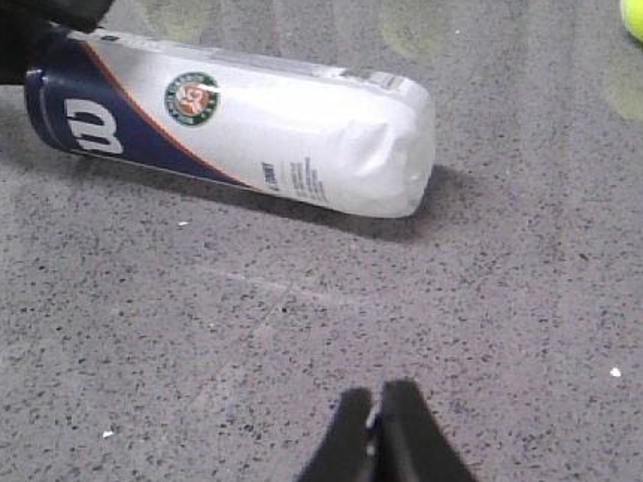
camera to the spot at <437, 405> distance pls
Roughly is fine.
298 millimetres.

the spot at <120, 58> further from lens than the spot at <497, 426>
Yes.

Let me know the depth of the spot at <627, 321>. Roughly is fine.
326 millimetres.

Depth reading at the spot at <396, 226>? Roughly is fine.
387 millimetres.

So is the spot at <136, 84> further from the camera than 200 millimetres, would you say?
Yes.

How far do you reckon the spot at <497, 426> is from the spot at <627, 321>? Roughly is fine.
87 millimetres.

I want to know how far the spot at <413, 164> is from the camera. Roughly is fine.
362 millimetres.

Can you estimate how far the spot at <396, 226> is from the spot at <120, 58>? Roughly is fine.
167 millimetres.

